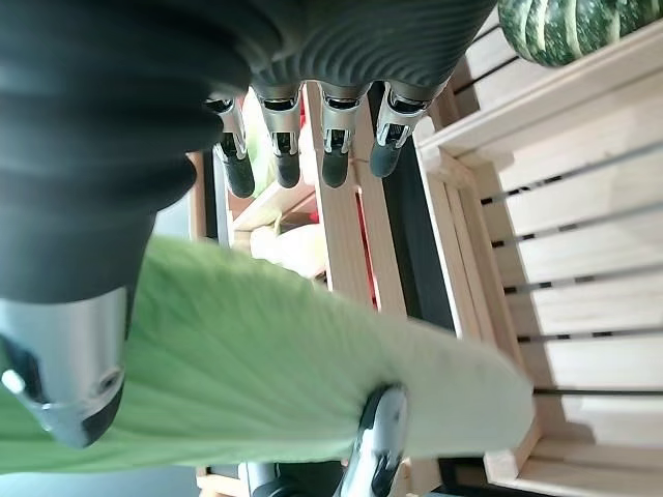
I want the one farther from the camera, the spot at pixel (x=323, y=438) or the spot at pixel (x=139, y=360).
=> The spot at pixel (x=323, y=438) is the more distant one.
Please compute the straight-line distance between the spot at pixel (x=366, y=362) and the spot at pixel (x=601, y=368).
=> 48.4 cm or so.
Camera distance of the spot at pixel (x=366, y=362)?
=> Its depth is about 16.1 cm.
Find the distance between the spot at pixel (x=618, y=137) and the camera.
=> 45.6 cm from the camera.
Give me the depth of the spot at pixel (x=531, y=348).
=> I'd estimate 51.7 cm.
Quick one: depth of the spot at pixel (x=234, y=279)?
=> It's 11.6 cm away.
